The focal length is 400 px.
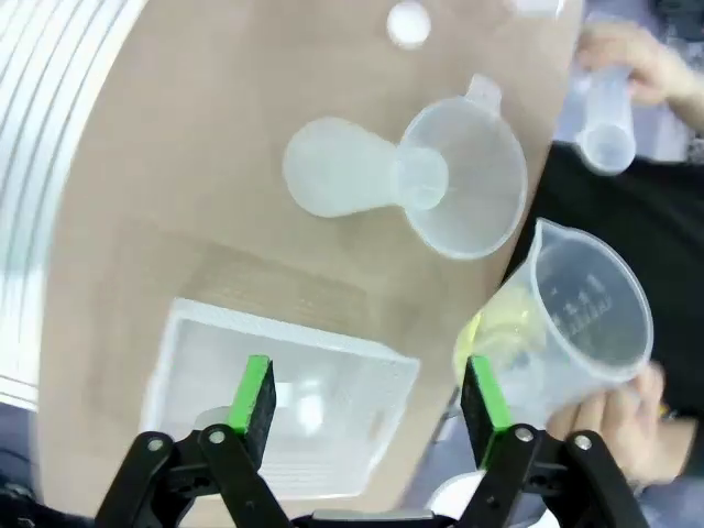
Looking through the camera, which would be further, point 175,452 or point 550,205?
point 550,205

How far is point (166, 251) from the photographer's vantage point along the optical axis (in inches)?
14.25

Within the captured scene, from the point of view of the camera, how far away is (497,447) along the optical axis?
0.317 feet

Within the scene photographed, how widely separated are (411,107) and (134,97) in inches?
12.28

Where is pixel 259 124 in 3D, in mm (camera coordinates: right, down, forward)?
(-96, -146, 374)

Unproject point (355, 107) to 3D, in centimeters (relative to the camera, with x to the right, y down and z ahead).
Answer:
(0.1, -18.1, 41.7)

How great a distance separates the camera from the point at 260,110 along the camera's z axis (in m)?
0.370

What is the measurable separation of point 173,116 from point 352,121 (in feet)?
0.632

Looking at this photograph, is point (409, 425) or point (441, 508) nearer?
point (409, 425)

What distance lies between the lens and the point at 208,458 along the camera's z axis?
0.286 ft

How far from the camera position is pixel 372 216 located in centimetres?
46.5

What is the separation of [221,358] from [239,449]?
352 mm

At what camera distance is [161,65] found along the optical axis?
30.9cm

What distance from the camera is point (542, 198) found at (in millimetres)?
601

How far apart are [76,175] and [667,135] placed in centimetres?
454.9

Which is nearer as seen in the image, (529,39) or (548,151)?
(529,39)

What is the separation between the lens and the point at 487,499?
0.075 m
